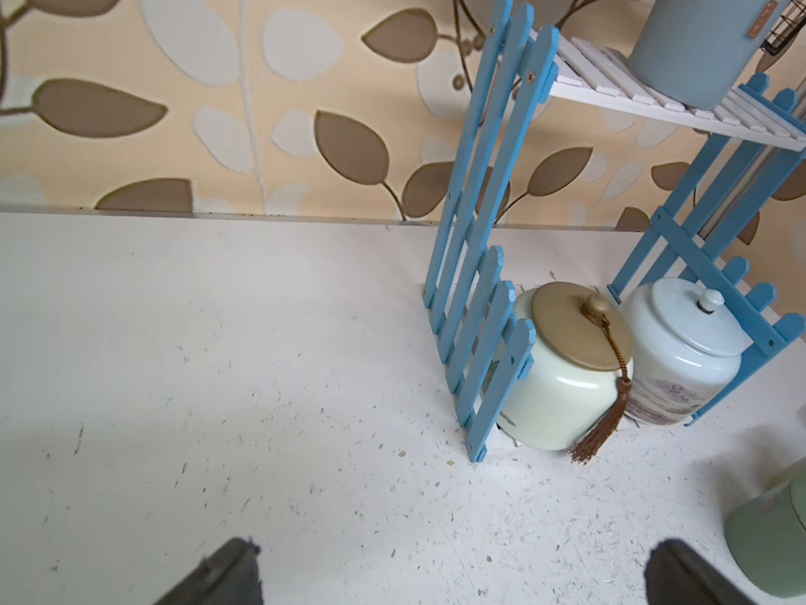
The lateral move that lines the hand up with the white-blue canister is 16.9 centimeters right.
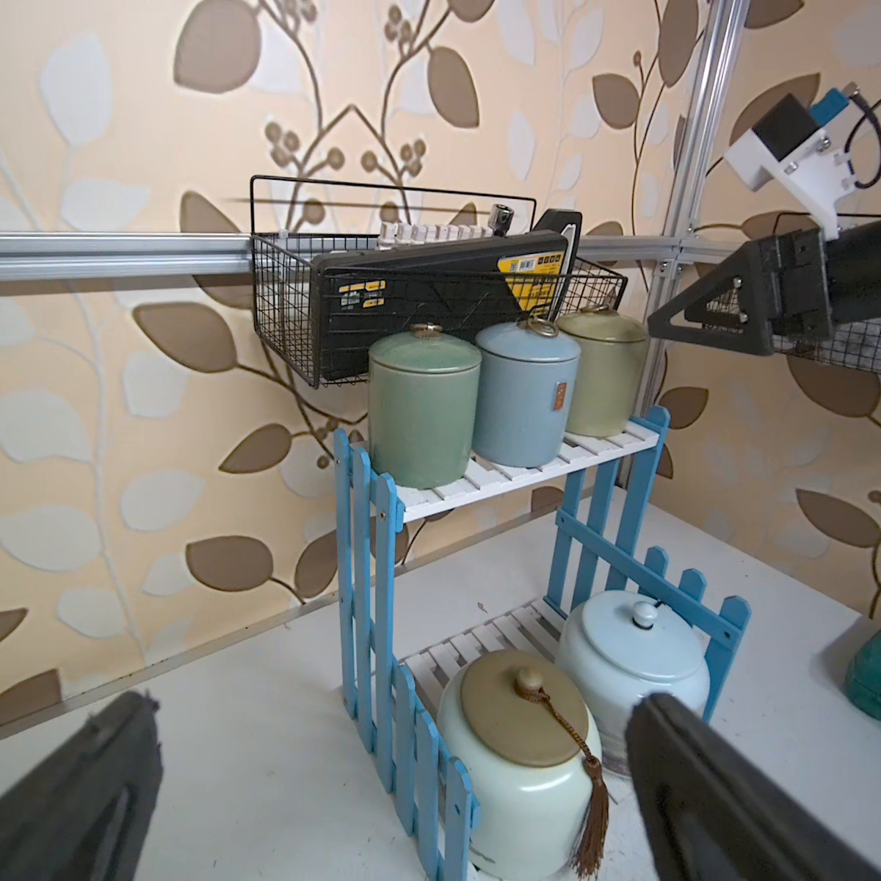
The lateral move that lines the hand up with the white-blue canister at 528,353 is 9.4 centimeters right.
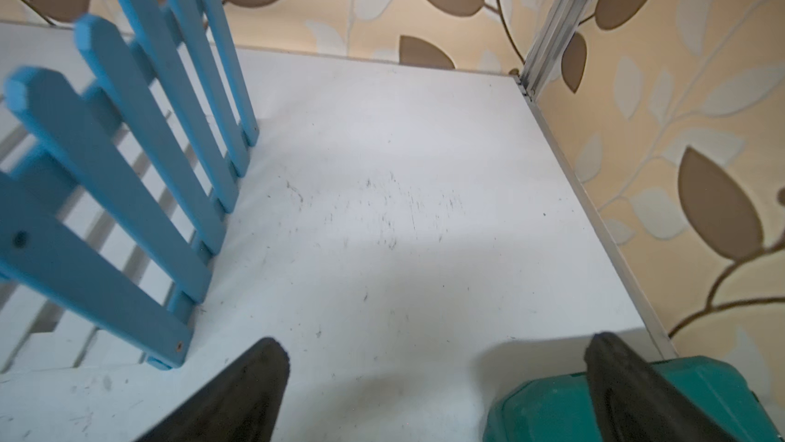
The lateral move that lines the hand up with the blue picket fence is 13.9 centimeters left.
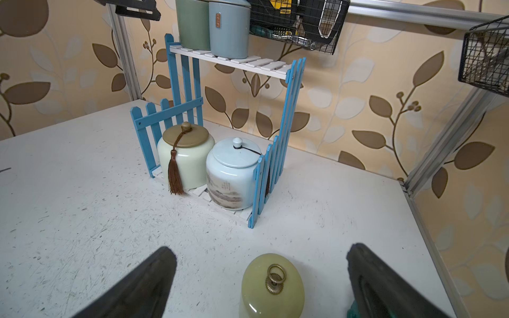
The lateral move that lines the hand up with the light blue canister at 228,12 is 5.6 centimeters left.
